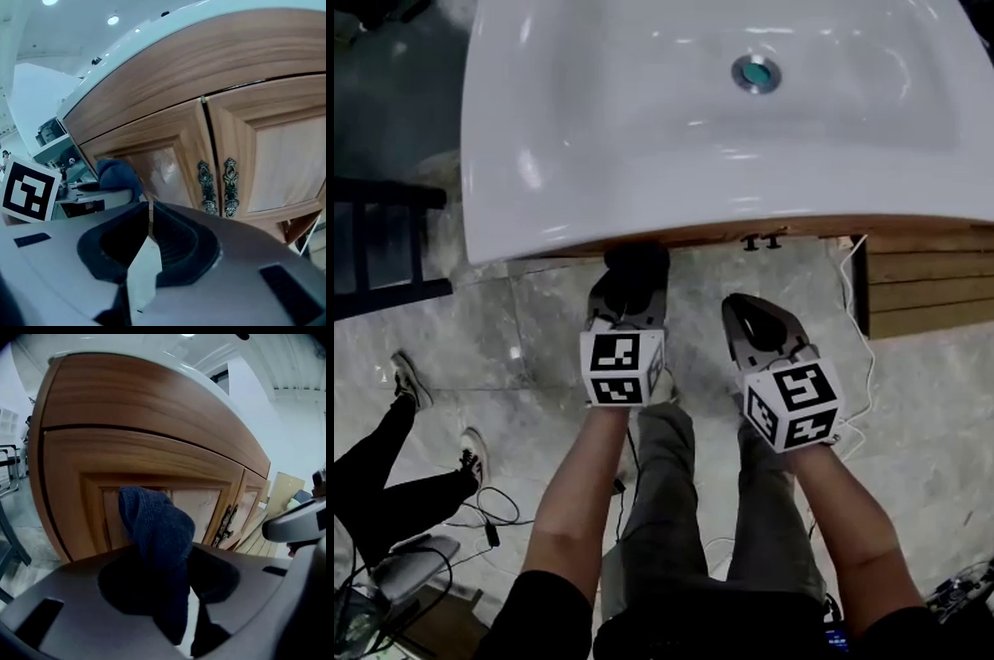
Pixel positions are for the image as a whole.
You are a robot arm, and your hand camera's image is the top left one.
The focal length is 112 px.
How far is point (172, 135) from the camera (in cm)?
14.1
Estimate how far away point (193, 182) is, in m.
0.167
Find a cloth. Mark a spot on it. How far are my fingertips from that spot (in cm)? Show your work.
Where the fingertips would meet: at (143, 200), depth ≈ 10.7 cm
Cloth: at (119, 175), depth ≈ 19.0 cm
Forward = object depth − fingertip depth = 19.0 − 10.7 = 8.3 cm
Right of the fingertips ≈ -4.8 cm
Down from the fingertips ≈ -0.4 cm
Total distance = √(forward² + right² + down²) = √(8.3² + (-4.8)² + (-0.4)²) = 9.6 cm
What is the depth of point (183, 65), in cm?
9.6
